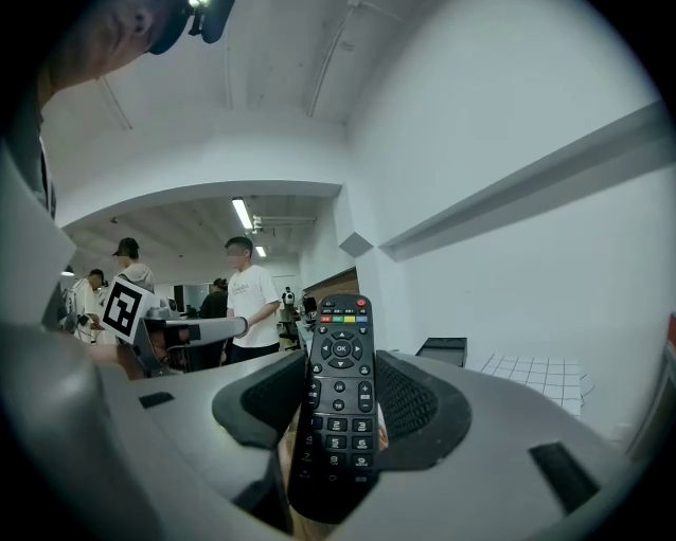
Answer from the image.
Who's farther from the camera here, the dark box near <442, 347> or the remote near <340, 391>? dark box
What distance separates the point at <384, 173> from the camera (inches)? 43.5
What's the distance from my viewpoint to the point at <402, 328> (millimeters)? 1249
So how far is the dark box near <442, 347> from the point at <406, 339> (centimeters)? 66.4
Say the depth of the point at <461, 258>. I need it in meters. 0.777
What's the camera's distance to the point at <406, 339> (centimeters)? 124.4
